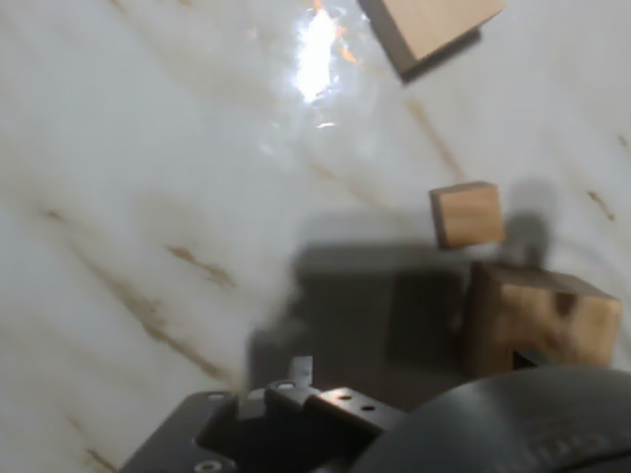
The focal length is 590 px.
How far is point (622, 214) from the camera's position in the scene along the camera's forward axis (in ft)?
1.108

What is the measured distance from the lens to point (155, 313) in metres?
0.345

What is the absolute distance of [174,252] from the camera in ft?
1.114

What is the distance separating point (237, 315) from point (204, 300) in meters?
0.021

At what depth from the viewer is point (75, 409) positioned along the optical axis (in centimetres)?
35.2

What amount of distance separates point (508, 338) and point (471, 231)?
0.186 feet

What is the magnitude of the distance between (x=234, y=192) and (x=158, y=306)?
0.263 feet

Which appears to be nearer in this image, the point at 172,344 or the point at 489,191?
the point at 489,191

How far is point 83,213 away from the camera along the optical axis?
1.103ft

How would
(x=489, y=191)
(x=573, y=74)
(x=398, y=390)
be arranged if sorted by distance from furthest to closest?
(x=398, y=390) > (x=573, y=74) > (x=489, y=191)

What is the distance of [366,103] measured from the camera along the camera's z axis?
0.328 m

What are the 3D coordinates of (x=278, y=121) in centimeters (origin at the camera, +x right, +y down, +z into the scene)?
(-2.1, -6.4, 32.9)

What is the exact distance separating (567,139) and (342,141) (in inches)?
4.91

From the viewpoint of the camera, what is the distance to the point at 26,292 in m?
0.343

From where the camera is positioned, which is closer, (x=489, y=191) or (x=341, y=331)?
(x=489, y=191)

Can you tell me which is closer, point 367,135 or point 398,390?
point 367,135

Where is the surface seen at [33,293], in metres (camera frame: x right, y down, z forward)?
(-0.162, 0.033, 0.343)

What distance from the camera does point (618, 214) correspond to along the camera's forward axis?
33.8 cm

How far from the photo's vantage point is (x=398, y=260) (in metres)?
0.341

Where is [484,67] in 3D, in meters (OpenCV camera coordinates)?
(0.092, -0.092, 0.326)

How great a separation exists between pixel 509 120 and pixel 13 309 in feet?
0.986

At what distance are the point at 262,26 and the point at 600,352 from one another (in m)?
0.241

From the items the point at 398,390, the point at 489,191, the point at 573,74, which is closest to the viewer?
the point at 489,191
